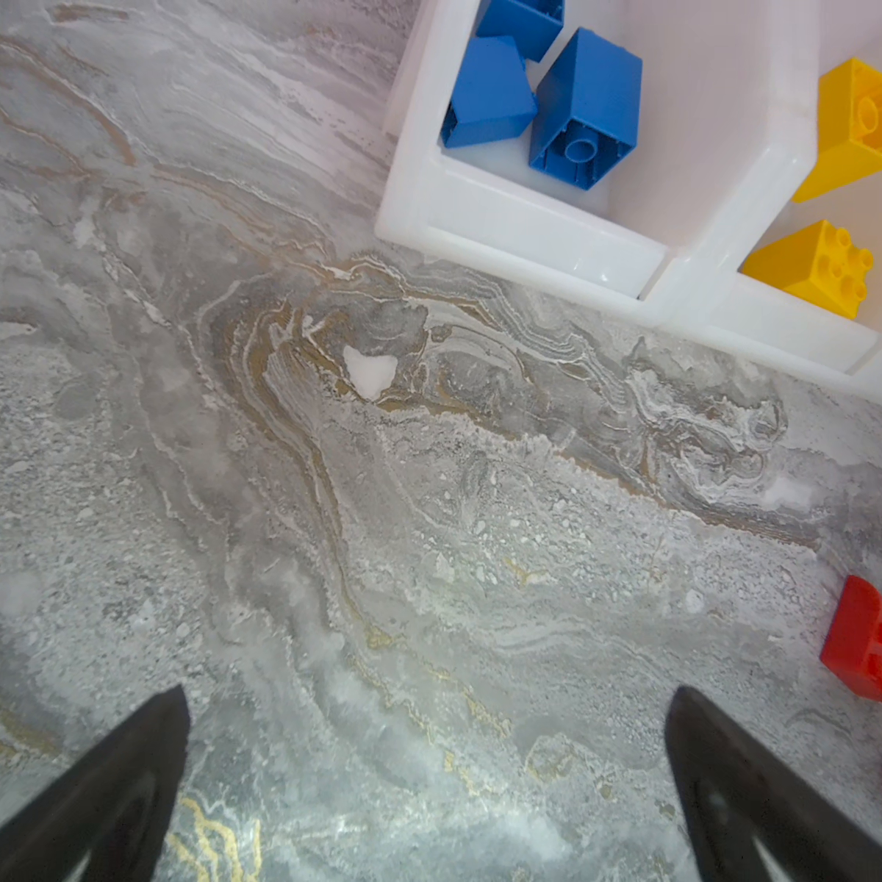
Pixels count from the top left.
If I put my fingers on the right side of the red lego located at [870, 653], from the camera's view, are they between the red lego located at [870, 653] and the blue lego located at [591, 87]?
no
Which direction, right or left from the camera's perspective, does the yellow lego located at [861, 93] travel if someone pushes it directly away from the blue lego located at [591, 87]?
right
